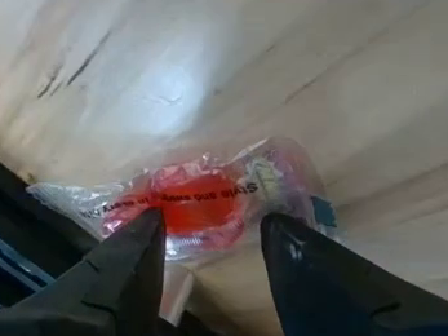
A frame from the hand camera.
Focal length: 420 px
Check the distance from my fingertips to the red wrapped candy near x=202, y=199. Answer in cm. I estimate 1.0 cm.
